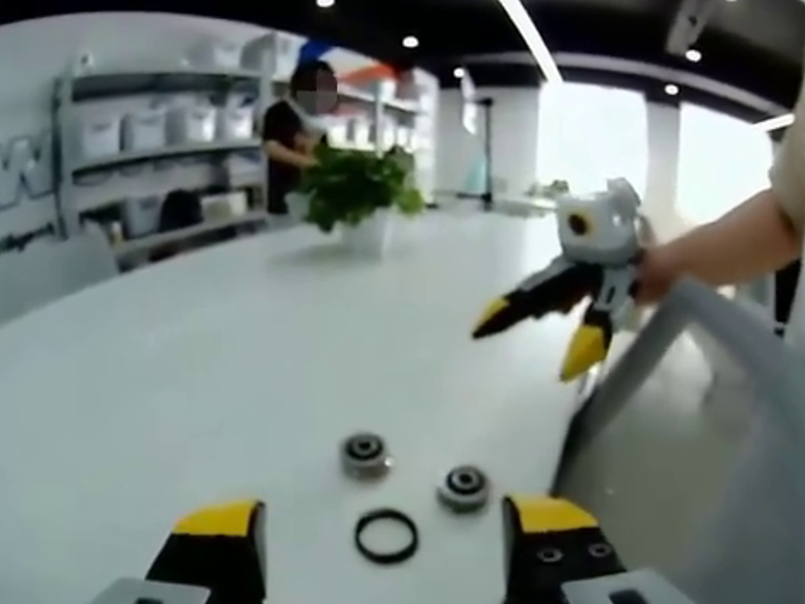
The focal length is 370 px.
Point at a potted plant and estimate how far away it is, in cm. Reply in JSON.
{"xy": [355, 188], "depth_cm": 86.5}
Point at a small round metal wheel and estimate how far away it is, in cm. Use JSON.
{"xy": [465, 486], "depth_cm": 25.2}
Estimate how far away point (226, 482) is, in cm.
27.4
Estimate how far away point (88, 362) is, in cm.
45.5
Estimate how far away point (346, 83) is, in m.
3.155
